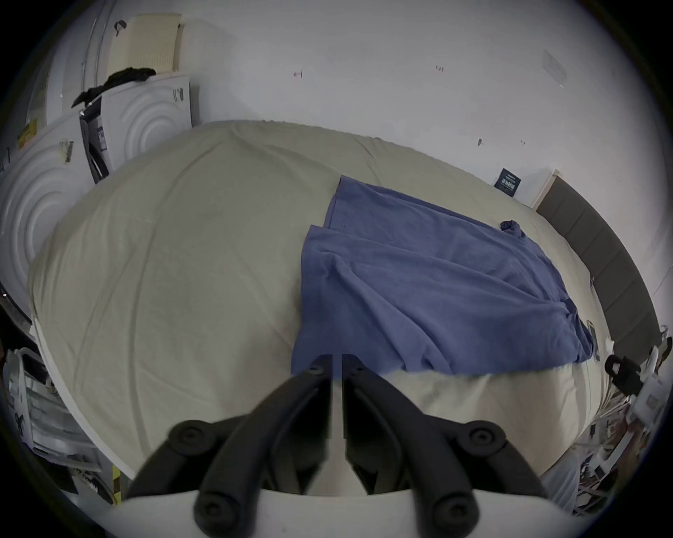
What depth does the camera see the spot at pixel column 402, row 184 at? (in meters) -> 0.404 meters
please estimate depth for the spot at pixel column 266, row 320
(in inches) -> 6.6 inches
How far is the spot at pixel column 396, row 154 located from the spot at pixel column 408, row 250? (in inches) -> 21.2 inches
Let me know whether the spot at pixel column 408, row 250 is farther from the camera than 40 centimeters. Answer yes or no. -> no
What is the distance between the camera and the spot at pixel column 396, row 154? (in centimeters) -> 60.3 centimeters
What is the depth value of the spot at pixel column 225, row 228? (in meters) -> 0.227 meters
